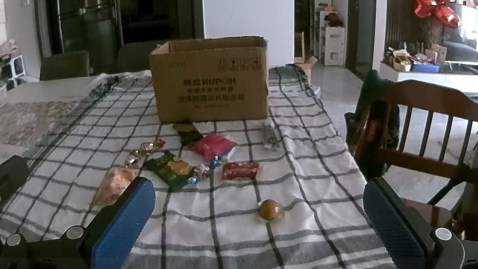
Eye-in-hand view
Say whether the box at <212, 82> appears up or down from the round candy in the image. up
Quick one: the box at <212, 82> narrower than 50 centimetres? yes
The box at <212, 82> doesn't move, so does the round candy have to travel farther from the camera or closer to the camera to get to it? farther
